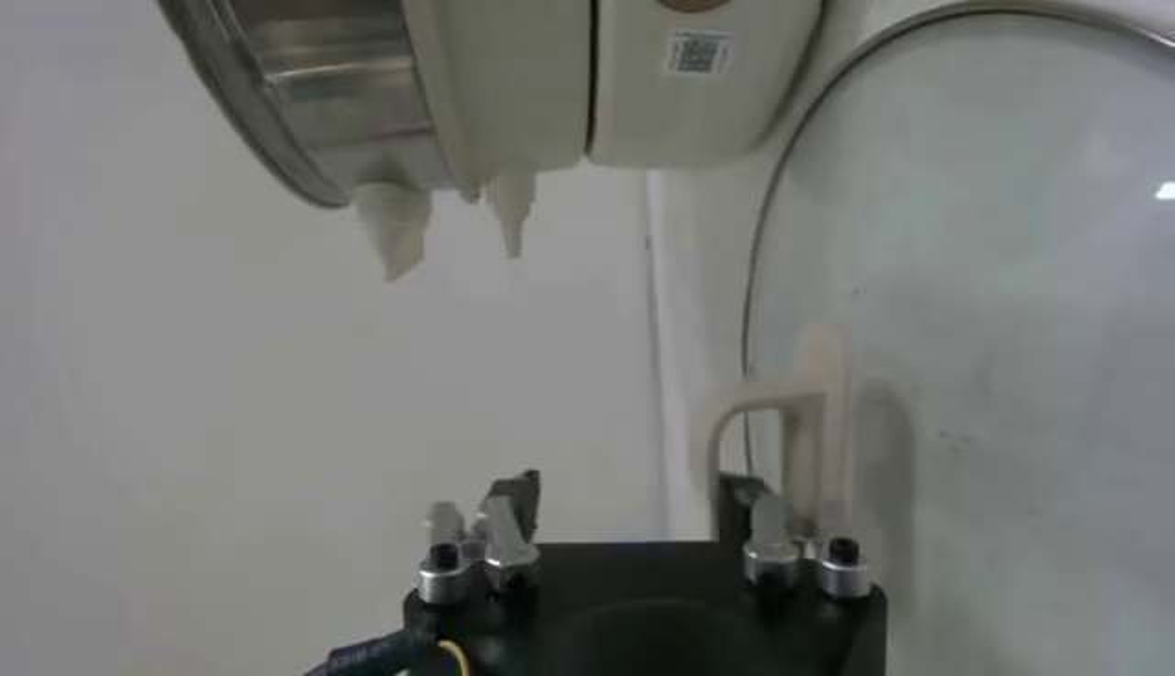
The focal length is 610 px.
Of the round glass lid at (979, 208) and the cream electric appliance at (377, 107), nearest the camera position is the round glass lid.
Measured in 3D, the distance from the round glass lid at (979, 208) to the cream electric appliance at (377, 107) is 0.196 meters.
